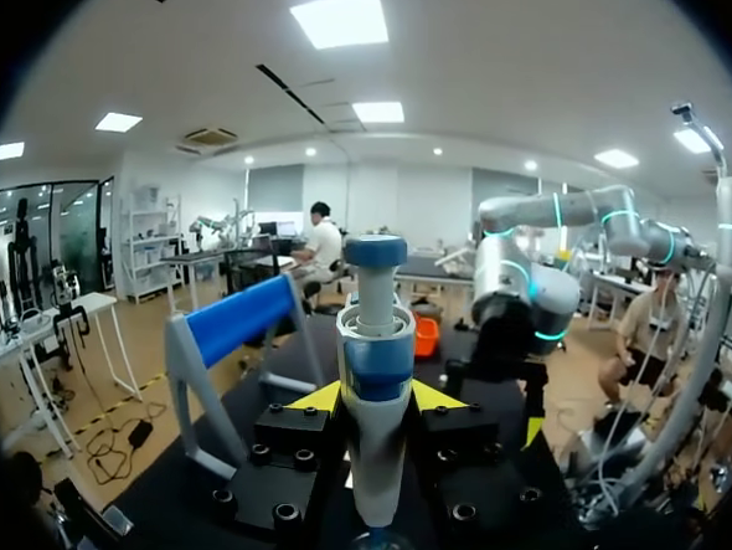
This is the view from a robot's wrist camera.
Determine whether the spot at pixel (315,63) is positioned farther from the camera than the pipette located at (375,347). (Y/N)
Y.
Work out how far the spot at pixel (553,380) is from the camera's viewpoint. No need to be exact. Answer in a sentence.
Relative to the camera, the spot at pixel (553,380) sits at a depth of 170 cm.
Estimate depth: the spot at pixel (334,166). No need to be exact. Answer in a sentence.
Relative to the camera, the spot at pixel (334,166) sits at a depth of 551 cm.
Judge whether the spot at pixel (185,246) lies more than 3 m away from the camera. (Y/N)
Y.
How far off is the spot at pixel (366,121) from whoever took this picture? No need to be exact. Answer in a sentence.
Along the camera's viewing axis, the spot at pixel (366,121) is 319 cm out.
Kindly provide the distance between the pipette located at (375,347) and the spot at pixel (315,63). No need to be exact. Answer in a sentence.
The direct distance between the pipette located at (375,347) and the spot at pixel (315,63) works out to 263 cm.
